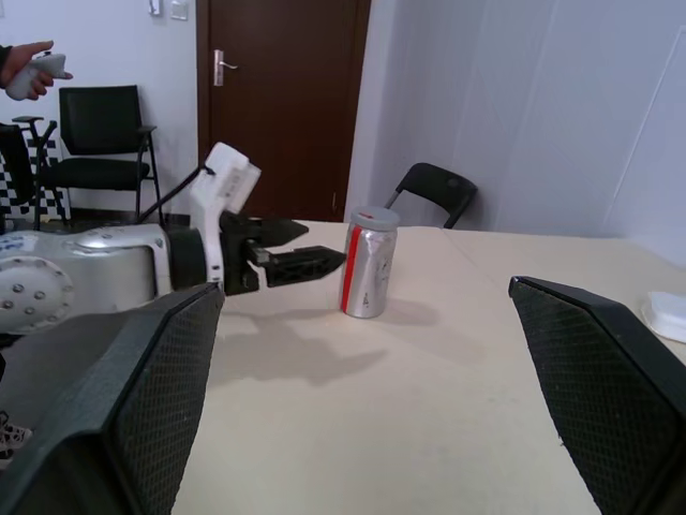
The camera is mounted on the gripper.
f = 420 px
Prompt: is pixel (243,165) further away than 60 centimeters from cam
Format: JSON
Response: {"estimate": false}

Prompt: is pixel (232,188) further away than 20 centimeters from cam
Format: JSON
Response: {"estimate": true}

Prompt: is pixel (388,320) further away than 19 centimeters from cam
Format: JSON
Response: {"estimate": true}

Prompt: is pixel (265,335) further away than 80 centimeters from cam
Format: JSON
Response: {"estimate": false}

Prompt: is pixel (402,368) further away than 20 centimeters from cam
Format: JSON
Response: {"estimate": true}

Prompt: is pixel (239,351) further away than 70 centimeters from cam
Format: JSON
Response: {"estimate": false}

